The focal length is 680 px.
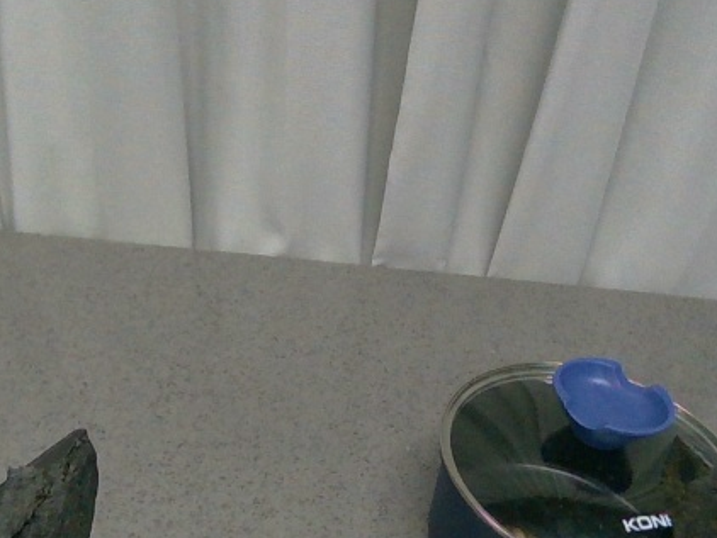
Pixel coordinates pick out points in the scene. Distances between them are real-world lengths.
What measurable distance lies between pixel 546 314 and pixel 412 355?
16.9 centimetres

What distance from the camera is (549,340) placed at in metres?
0.655

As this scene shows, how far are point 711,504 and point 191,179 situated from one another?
2.246ft

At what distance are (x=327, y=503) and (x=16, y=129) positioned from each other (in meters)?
0.512

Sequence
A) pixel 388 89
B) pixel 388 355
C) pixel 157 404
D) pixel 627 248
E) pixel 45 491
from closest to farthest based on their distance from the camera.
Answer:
pixel 45 491 < pixel 157 404 < pixel 388 355 < pixel 388 89 < pixel 627 248

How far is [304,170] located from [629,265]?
1.177 ft

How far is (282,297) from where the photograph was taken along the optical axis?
67.4 centimetres

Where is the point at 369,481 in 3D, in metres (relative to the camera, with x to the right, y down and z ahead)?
(0.008, 0.149, 0.467)

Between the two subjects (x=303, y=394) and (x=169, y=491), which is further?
(x=303, y=394)

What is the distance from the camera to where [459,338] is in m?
0.641

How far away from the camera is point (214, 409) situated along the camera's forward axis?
0.517 metres

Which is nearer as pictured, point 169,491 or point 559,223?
point 169,491

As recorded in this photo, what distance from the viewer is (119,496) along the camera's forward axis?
1.410 ft

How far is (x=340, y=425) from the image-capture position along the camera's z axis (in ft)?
1.694

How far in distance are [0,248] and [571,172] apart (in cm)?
59.5

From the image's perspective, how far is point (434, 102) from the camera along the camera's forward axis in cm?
64.4

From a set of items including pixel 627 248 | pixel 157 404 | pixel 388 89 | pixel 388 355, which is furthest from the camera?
pixel 627 248

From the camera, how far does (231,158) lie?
706 millimetres

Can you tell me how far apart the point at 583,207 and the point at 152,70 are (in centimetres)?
44.5

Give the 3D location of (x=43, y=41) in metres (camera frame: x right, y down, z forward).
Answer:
(-0.301, -0.217, 0.646)

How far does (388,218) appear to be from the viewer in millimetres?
711

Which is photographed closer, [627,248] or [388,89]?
[388,89]

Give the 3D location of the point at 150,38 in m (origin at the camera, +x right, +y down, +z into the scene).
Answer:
(-0.195, -0.216, 0.642)
